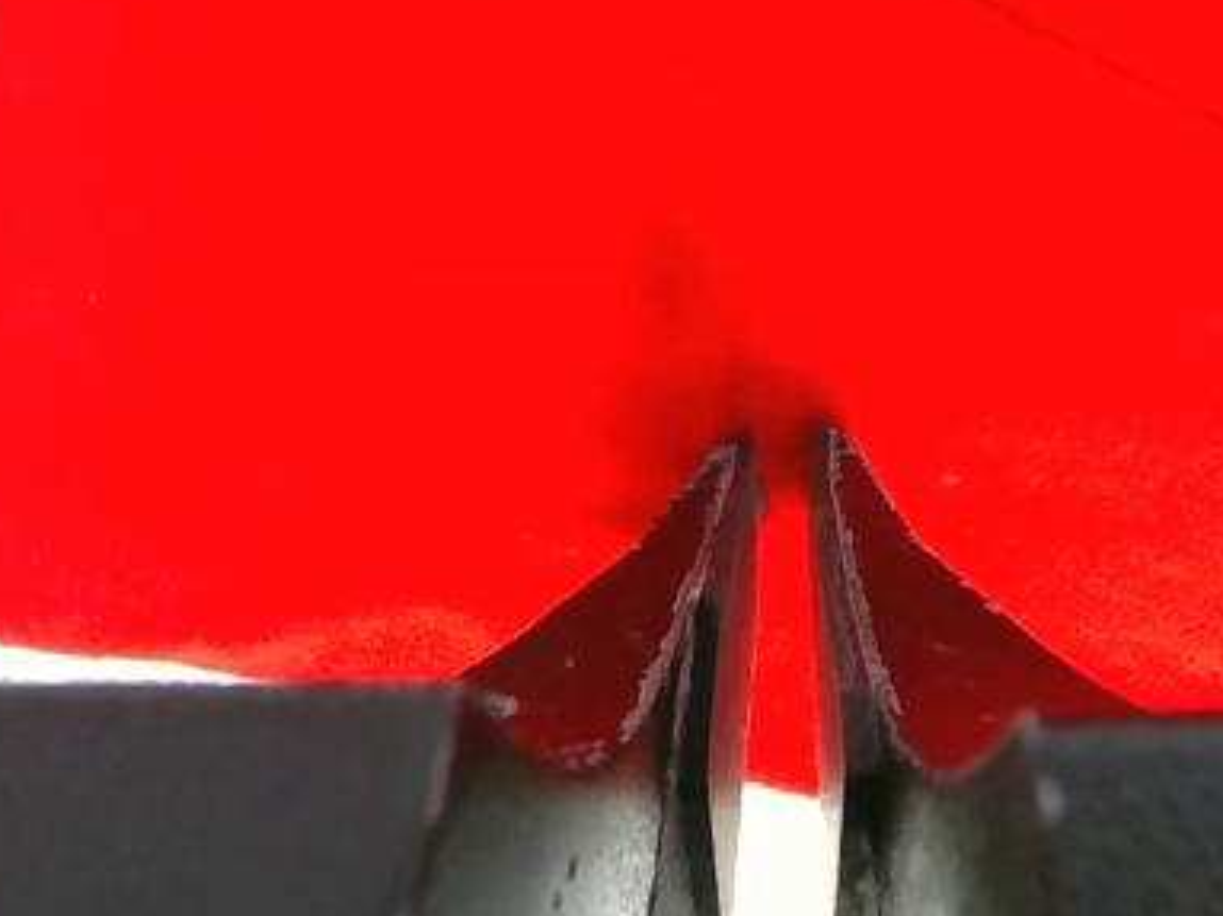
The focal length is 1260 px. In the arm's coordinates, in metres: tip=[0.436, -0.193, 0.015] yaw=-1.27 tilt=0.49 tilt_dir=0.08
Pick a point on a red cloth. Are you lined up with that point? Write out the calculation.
Red cloth: pixel (1135, 36)
Going straight down, the gripper lands at: (770, 454)
Error right in the image ≈ 0.040 m
Error up in the image ≈ 0.049 m
Image right, in the arm's axes = (cos(yaw), sin(yaw)) = (cos(-1.27), sin(-1.27)) = (0.296, -0.955)
Image up, in the arm's axes = (-sin(yaw), cos(yaw)) = (0.955, 0.296)
Move = error right × image right + error up × image up = 0.040 × (0.296, -0.955) + 0.049 × (0.955, 0.296) = (0.059, -0.024) m
Goal = tip + move = (0.436, -0.193) + (0.059, -0.024) = (0.495, -0.217) m
Length of the move = √(0.059² + (-0.024)²) = 0.064 m
Lined up (within 0.02 m)? 0.064 ≥ 0.02, so no
